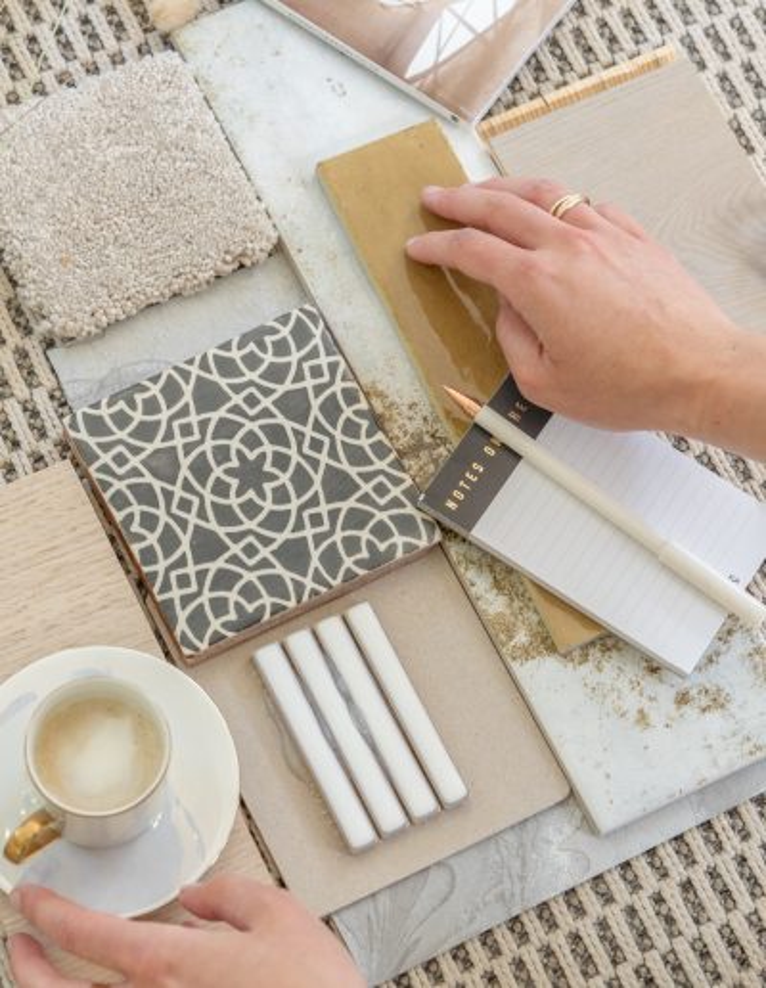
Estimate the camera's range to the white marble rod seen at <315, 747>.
Roughly 4.0 ft.
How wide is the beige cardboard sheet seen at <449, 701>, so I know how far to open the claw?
Roughly 0.5 ft.
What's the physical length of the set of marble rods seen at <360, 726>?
Roughly 0.4 ft.
